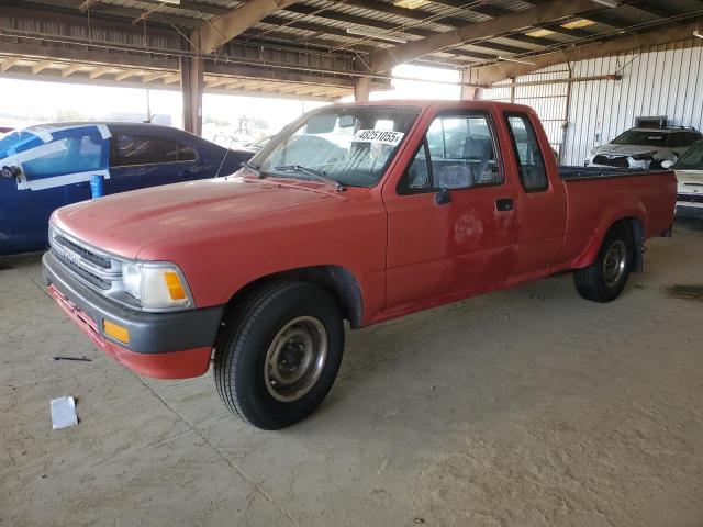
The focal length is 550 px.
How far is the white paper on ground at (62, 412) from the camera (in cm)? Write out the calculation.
Endpoints: (64, 396), (64, 428)
True size ≈ 18.5 cm
Apparent size = 428 − 396 = 32 px
Distance = focal length × true size ÷ apparent size = 550 × 18.5 ÷ 32 = 318.0 cm
